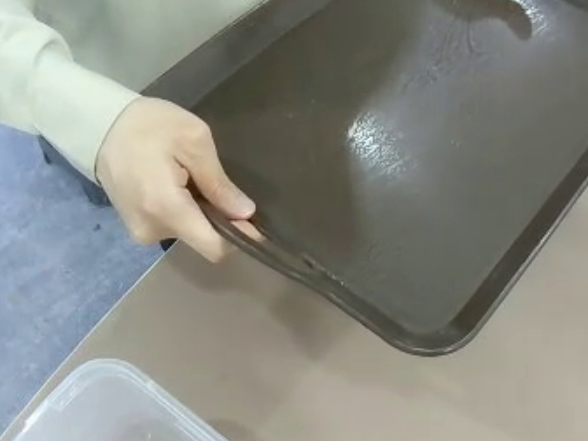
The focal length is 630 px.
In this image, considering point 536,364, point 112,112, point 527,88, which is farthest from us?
point 536,364

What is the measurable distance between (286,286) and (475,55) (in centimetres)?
25.3

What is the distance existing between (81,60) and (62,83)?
0.185m

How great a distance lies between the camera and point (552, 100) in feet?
1.491

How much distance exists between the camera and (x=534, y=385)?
49.5 cm

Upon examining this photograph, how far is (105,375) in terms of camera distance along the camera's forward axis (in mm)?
419

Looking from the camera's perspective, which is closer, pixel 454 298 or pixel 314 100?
pixel 454 298

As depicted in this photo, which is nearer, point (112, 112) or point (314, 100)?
point (112, 112)

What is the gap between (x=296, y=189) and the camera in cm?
44.0

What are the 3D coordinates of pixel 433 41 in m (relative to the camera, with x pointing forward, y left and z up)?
(0.502, -0.112, 0.150)

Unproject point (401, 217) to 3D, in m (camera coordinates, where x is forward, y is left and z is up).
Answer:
(0.419, -0.072, 0.002)

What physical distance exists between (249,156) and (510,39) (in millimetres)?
237

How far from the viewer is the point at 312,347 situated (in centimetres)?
52.2

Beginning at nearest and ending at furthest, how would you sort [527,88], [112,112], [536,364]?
1. [112,112]
2. [527,88]
3. [536,364]

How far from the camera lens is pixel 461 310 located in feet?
1.246

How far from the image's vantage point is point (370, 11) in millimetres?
530

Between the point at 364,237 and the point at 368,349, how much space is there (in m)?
0.143

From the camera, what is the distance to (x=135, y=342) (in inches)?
20.98

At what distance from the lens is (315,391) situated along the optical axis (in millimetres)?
505

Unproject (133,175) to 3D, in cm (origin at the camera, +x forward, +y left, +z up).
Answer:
(37.6, 9.7, 2.8)

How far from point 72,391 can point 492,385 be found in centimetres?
33.3

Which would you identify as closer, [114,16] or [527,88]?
[527,88]

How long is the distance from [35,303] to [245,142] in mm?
1200
